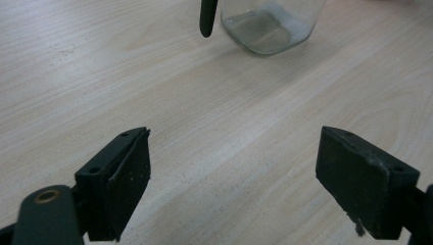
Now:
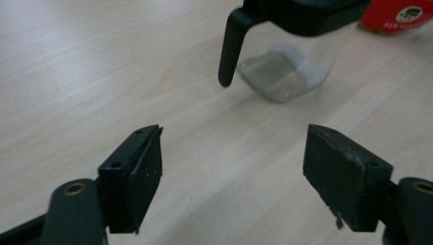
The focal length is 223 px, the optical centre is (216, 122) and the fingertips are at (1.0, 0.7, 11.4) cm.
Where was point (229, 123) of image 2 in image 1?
[210, 72]
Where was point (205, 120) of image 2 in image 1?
[187, 70]
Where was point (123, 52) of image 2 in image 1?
[108, 6]
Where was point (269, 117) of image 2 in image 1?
[250, 69]
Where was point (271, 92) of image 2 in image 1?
[255, 46]
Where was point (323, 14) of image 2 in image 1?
out of view
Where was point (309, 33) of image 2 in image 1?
out of view
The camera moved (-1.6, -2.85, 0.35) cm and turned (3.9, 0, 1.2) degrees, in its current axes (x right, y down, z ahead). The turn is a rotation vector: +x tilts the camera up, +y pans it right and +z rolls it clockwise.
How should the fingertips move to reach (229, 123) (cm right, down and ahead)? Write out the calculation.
In image 1: (210, 72)
Lens distortion: small
With the camera's turn undone = (210, 72) rotated by (-3.9, 0, -1.2) degrees = (209, 88)
Parallax in y = 88 − 123 = -35 px
Pixels from centre = 88 − 122 = -34 px
Depth = (focal length × move down − pixels from centre × move ahead) ÷ parallax = (223 × (-2.85) − (-34) × 0.35) ÷ (-35) = (-635.55 − (-11.9)) ÷ (-35) = -623.65 ÷ (-35) = 17.8 cm
Right of the camera = (x − centre x) × depth ÷ focal length = (229 − 216) × 17.8 ÷ 223 = 1.0 cm
Down from the camera = (y − centre y) × depth ÷ focal length = (123 − 122) × 17.8 ÷ 223 = 0.1 cm
Offset = (right, down, depth) − fingertips = (1.0, 0.1, 17.8) − (1.0, 0.7, 11.4) = (0.0, -0.6, 6.4) cm
Is that point where the fingertips would close? no
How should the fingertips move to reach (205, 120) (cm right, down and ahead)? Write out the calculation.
In image 1: (187, 70)
Lens distortion: small
With the camera's turn undone = (187, 70) rotated by (-3.9, 0, -1.2) degrees = (186, 86)
Parallax in y = 86 − 120 = -34 px
Pixels from centre = 86 − 122 = -36 px
Depth = (focal length × move down − pixels from centre × move ahead) ÷ parallax = (223 × (-2.85) − (-36) × 0.35) ÷ (-34) = (-635.55 − (-12.6)) ÷ (-34) = -622.95 ÷ (-34) = 18.3 cm
Right of the camera = (x − centre x) × depth ÷ focal length = (205 − 216) × 18.3 ÷ 223 = -0.9 cm
Down from the camera = (y − centre y) × depth ÷ focal length = (120 − 122) × 18.3 ÷ 223 = -0.2 cm
Offset = (right, down, depth) − fingertips = (-0.9, -0.2, 18.3) − (1.0, 0.7, 11.4) = (-1.9, -0.9, 6.9) cm
Is that point where the fingertips would close? no
